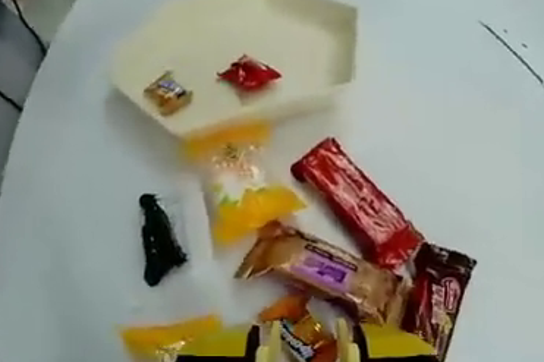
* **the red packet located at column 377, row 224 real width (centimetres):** 2.8
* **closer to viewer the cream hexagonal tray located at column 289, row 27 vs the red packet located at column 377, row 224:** red packet
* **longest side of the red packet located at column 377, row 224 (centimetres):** 8.2
